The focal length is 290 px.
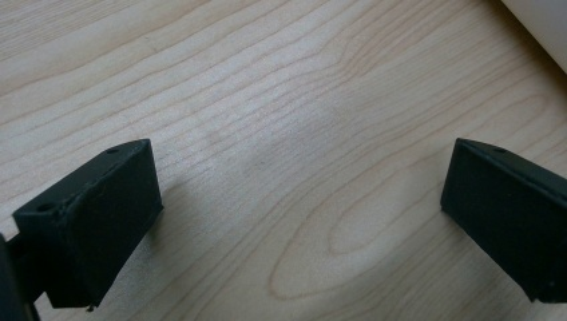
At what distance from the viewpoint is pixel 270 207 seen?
9.9 cm

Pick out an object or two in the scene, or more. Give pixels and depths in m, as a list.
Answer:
- bin [542,27]: 0.118 m

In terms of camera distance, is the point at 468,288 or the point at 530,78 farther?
the point at 530,78

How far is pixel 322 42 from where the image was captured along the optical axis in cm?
12.6

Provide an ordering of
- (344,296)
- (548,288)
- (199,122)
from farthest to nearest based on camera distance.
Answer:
1. (199,122)
2. (344,296)
3. (548,288)

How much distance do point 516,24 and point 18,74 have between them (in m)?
0.218

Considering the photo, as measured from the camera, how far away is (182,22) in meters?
0.127

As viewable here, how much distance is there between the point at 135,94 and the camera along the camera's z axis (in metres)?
0.113

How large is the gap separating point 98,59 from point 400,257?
0.138m

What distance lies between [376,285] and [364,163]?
0.135 feet

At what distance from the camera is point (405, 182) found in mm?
104

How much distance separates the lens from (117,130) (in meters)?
0.108

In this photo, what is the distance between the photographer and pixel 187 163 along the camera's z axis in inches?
4.09

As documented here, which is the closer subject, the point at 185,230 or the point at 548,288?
the point at 548,288

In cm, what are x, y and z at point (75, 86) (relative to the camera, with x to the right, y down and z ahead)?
(-8.2, -2.9, 11.4)

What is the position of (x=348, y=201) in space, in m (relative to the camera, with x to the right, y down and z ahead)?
(0.022, 0.014, 0.101)

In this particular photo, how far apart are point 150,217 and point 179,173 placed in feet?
0.072

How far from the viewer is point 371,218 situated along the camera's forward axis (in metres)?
0.098
